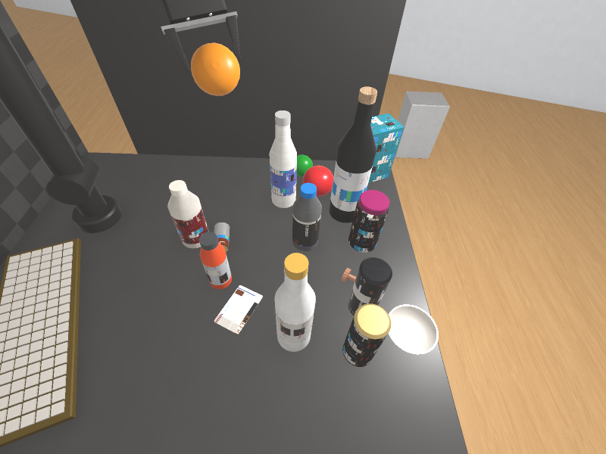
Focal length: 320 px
[request] Taking depth into account, what's the distance between the can @ [370, 283] and the battery @ [223, 234]?
a: 161.1 cm b: 56.4 cm c: 33.4 cm d: 95.3 cm
[reply] c
[request] Taking depth into account, what's the distance between the surface at [298, 276] and the bottle @ [214, 261]?
a: 22.0 cm b: 6.0 cm c: 11.5 cm d: 3.2 cm
[reply] a
[request] Taking depth into account, what's the distance between the card @ [238, 309] and the surface at [57, 304]?
a: 32.5 cm b: 49.4 cm
[reply] a
[request] Taking depth into account, what's the distance between the surface at [463, 154] and the surface at [32, 230]?
a: 118.3 cm b: 228.5 cm
[reply] b
[request] Taking depth into account, what's the distance between the surface at [372, 147] and the surface at [363, 189]?
a: 18.0 cm b: 32.0 cm c: 56.7 cm d: 10.2 cm
[reply] d
[request] what depth is the surface at [363, 189] at
a: 275.6 cm b: 136.6 cm c: 67.7 cm
[reply] c
[request] Which is the more faraway one, the battery @ [223, 234] or the can @ [370, 283]?
a: the can b: the battery
[reply] b
